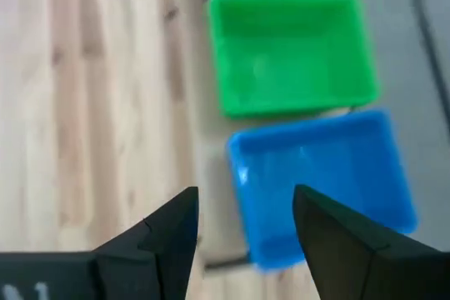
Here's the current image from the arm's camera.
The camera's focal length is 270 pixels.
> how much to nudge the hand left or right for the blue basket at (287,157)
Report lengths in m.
0.099 to the right
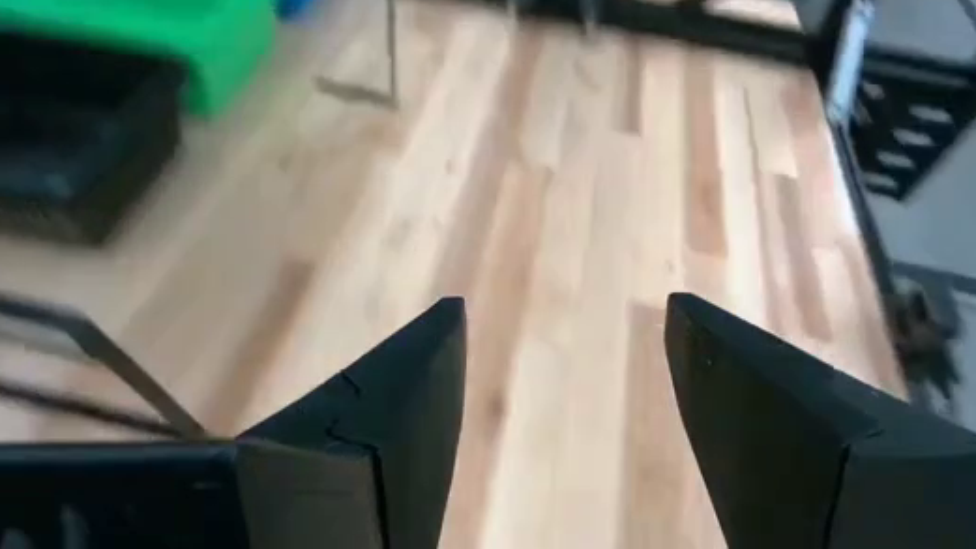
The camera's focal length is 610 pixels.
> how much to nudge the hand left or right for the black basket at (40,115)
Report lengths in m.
0.298 to the left
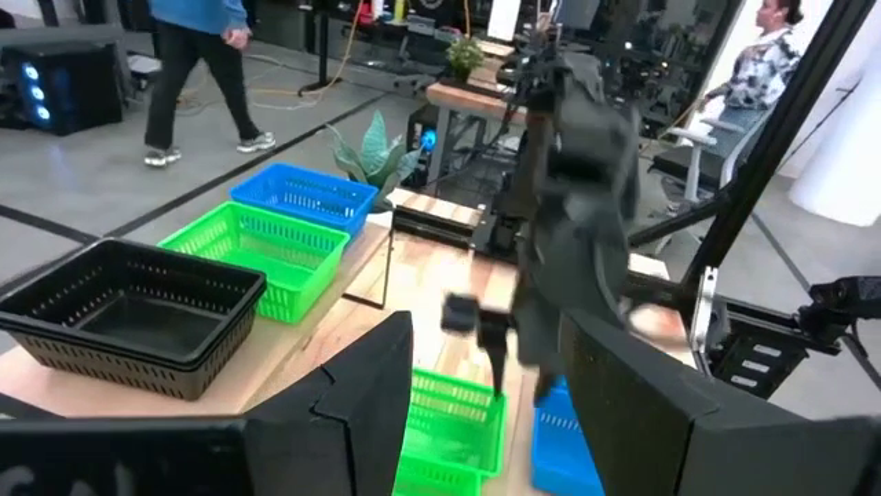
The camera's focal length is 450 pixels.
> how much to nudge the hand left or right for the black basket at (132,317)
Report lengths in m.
0.290 to the left
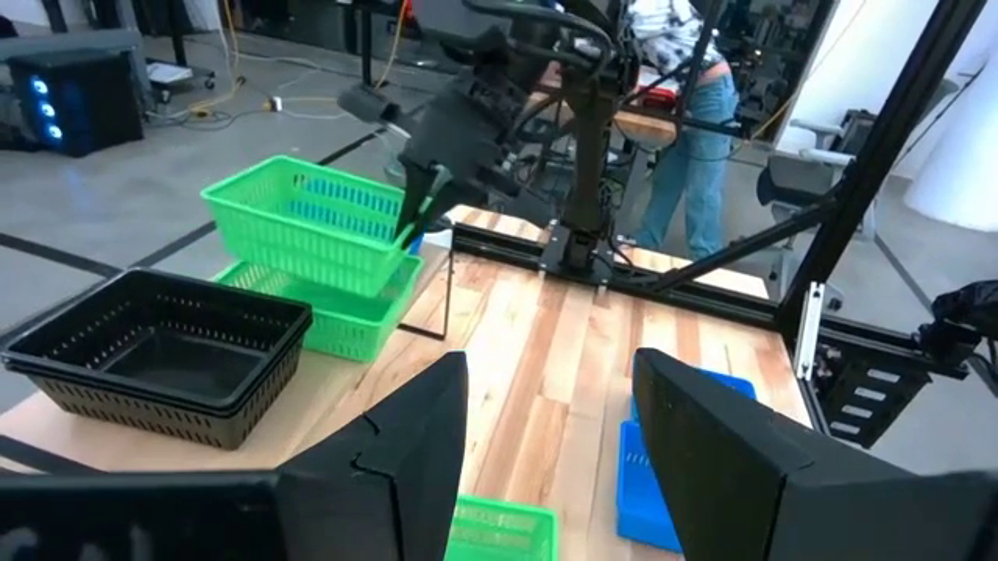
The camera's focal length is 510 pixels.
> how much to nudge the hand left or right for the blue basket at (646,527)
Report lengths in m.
0.123 to the right
